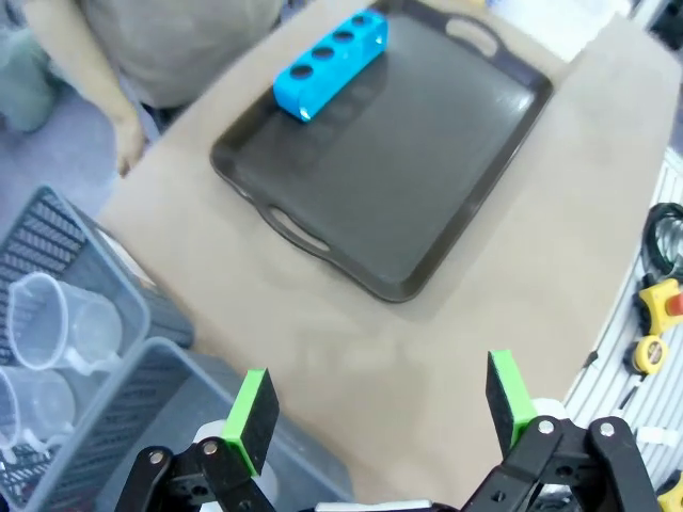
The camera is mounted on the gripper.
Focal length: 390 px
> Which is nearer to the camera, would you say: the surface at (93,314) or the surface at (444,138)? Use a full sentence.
Weighing the surface at (93,314) against the surface at (444,138) for camera distance, the nearer is the surface at (93,314).
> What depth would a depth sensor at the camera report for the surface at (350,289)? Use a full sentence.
The estimated depth of the surface at (350,289) from the camera is 415 mm.
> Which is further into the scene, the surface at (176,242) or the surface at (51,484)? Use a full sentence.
Comparing the surface at (51,484) and the surface at (176,242), the more distant object is the surface at (176,242).
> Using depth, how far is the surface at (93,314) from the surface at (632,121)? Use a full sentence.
In the real scene, the surface at (93,314) and the surface at (632,121) are separated by 779 mm, point to point.
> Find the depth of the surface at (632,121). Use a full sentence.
From the look of it, the surface at (632,121) is 466 mm from the camera.
